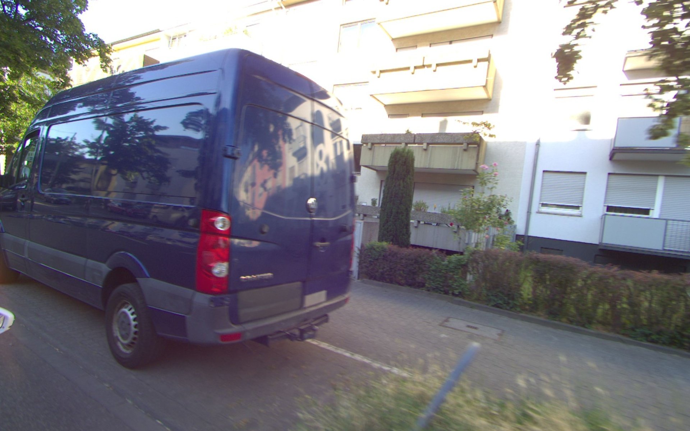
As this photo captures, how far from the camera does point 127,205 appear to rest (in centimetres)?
299

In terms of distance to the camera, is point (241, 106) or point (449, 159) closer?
point (241, 106)

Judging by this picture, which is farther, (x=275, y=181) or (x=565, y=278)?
(x=565, y=278)

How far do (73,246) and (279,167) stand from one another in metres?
2.41

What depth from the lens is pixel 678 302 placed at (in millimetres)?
4885

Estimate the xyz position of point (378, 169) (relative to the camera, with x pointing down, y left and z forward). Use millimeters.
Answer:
(-2290, -1363, 15084)

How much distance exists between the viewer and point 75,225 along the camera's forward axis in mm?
3477

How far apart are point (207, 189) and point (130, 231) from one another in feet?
3.37

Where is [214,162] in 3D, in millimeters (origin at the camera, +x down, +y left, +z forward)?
(-419, 928, 2484)

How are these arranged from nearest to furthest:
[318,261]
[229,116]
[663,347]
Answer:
[229,116] < [318,261] < [663,347]

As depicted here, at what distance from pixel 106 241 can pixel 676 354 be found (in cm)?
693

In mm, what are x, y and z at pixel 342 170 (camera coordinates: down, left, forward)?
(-542, 45, 3629)

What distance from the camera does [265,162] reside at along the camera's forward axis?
2.72m

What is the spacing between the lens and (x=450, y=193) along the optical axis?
14.0 metres

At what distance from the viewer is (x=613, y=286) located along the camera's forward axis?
531 centimetres

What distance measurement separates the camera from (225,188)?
2.47 metres

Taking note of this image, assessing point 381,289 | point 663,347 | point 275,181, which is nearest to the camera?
point 275,181

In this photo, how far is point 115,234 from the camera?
306 cm

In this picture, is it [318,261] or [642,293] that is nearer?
[318,261]

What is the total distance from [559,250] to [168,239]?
12.7m

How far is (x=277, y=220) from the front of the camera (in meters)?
2.79

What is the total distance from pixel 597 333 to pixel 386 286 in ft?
11.5

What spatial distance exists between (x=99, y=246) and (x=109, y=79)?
1.65m
